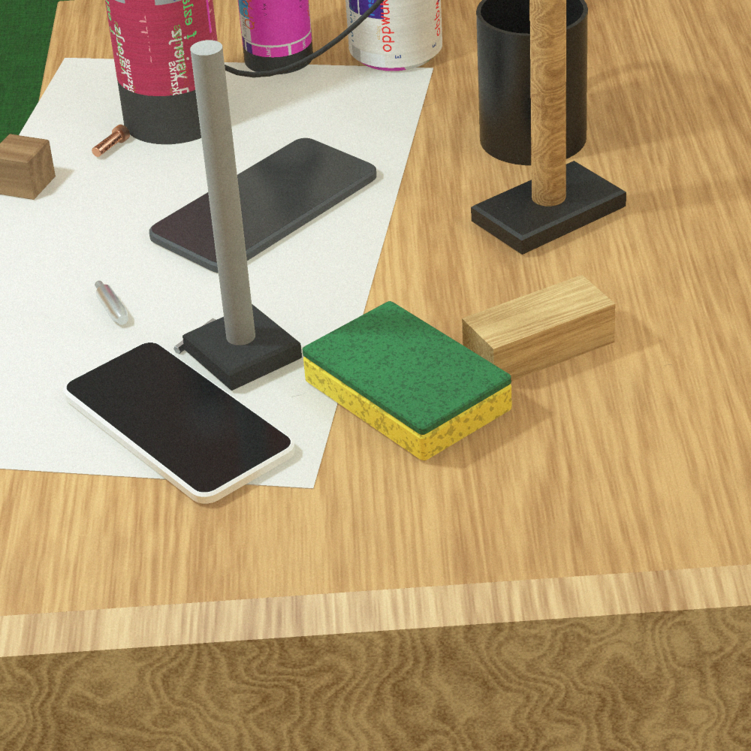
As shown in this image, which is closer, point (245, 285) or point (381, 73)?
point (245, 285)

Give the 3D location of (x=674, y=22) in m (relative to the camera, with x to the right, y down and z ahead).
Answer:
(0.234, -0.276, 1.551)

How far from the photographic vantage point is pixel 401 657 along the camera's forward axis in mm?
675

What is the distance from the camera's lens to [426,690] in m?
0.685

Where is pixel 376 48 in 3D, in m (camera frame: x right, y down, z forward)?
(0.001, -0.247, 1.497)

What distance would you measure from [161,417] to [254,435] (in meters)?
0.060

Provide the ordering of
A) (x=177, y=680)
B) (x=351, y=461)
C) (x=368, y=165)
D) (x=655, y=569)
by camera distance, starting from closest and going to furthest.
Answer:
(x=177, y=680) → (x=655, y=569) → (x=351, y=461) → (x=368, y=165)

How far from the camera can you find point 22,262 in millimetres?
1328

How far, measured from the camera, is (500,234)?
131.0 centimetres

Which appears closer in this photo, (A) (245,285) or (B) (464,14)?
(A) (245,285)

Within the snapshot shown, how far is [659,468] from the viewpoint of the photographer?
3.681ft

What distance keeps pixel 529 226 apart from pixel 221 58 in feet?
0.936

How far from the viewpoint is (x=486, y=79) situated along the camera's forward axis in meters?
1.372

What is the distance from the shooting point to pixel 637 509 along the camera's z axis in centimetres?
109.5

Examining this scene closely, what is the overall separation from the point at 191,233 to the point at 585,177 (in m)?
0.270

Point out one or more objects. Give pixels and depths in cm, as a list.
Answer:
- mug [514, 80]: 135.4 cm
- cube [25, 166]: 137.4 cm

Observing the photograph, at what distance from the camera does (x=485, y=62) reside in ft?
4.478

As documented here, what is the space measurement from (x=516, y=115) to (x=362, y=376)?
29.5 centimetres
